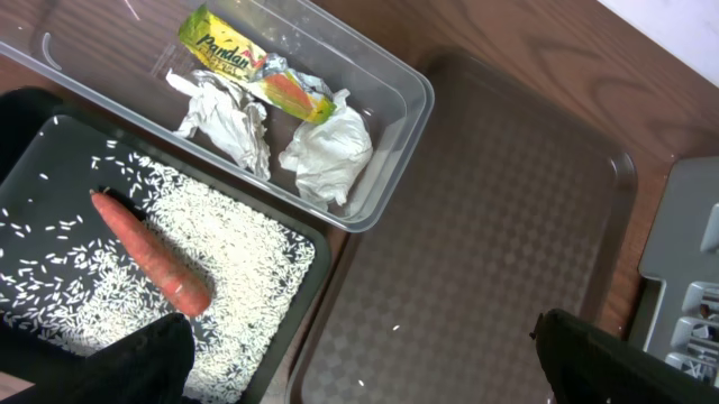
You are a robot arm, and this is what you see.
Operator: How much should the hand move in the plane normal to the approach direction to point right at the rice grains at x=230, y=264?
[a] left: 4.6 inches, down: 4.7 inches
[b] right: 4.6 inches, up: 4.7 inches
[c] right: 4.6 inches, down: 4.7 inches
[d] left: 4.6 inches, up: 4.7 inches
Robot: [a]
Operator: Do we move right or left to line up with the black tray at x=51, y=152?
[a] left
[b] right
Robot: [a]
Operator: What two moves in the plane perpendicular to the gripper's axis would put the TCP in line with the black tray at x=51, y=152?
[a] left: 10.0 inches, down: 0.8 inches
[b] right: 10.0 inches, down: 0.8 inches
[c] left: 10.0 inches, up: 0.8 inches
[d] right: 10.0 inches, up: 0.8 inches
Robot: [a]
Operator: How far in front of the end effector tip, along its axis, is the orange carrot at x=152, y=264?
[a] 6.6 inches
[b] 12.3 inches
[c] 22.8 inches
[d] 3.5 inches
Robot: [a]
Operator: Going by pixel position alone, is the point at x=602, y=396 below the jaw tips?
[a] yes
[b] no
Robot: [a]
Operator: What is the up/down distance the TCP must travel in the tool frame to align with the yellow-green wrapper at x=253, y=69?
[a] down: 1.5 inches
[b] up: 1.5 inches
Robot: [b]
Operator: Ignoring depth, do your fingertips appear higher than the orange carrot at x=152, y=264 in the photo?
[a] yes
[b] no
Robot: [b]
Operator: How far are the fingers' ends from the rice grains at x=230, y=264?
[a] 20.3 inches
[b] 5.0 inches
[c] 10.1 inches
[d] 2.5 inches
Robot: [c]
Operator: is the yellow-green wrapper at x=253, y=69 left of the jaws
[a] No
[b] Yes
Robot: [b]
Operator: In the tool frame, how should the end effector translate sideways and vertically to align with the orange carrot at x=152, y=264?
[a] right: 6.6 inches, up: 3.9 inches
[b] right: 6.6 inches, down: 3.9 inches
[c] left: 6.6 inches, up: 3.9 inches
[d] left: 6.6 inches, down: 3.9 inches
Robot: [d]
